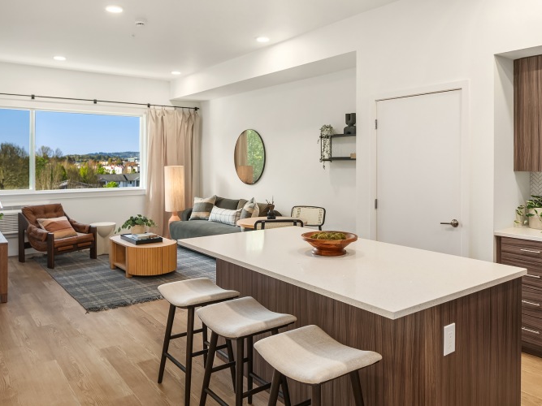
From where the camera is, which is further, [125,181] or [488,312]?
[125,181]

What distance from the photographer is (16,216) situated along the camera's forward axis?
6855 millimetres

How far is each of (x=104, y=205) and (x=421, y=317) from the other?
676cm

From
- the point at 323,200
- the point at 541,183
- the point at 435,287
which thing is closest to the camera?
the point at 435,287

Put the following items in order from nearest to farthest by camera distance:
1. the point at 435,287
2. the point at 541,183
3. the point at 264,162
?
the point at 435,287
the point at 541,183
the point at 264,162

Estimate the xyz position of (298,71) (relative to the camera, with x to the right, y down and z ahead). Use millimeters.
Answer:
(321, -1523, 5425)

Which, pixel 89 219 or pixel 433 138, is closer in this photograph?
pixel 433 138

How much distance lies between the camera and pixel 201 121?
851 cm

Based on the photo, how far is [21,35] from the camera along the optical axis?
5.34 meters

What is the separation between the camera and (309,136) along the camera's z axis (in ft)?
19.7

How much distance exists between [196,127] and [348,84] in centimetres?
381

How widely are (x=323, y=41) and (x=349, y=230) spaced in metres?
2.13

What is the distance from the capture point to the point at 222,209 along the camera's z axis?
7.13 meters

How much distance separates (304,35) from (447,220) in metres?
2.57

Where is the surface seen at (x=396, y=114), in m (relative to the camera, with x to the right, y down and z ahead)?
(1.08, -0.76, 4.01)

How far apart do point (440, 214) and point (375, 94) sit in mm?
1228

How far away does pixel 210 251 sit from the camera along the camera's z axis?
273 cm

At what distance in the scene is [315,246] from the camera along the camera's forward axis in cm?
254

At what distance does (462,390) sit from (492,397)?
0.91ft

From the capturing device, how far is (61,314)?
433cm

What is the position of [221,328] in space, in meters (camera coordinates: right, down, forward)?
(-0.23, 0.58, 2.19)

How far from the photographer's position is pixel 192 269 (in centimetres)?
599

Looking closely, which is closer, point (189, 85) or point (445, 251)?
point (445, 251)
